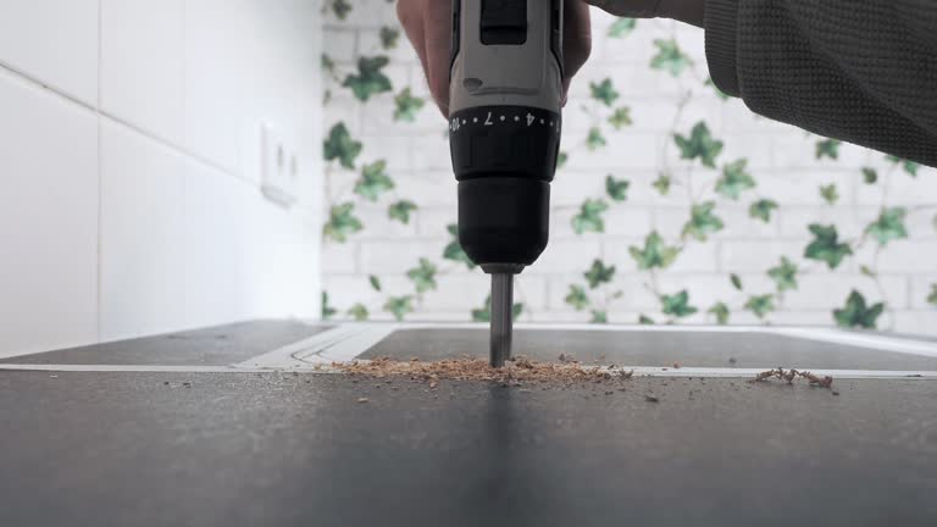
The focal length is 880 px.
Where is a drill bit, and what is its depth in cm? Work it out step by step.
Pixel: (502, 317)
Endpoints: (499, 366), (503, 273)
Size in pixels = √((503 - 499)² + (366 - 273)²) = 93 px
True size ≈ 4.2 cm
Distance from the camera = focal length × true size / size in pixels = 880 × 4.2 / 93 = 39.7 cm
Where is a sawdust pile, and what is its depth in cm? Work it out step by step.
Pixel: (486, 372)
Endpoints: (332, 365), (632, 375)
Size in pixels = √((632 - 332)² + (375 - 365)²) = 300 px
True size ≈ 13.5 cm
Distance from the camera = focal length × true size / size in pixels = 880 × 13.5 / 300 = 39.6 cm
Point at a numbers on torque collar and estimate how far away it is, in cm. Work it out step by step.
Pixel: (502, 120)
Endpoints: (449, 121), (558, 123)
Size in pixels = √((558 - 449)² + (123 - 121)²) = 109 px
True size ≈ 4.7 cm
Distance from the camera = focal length × true size / size in pixels = 880 × 4.7 / 109 = 37.9 cm
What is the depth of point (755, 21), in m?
0.35
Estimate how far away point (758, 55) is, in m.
0.36
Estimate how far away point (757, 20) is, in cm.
34.6
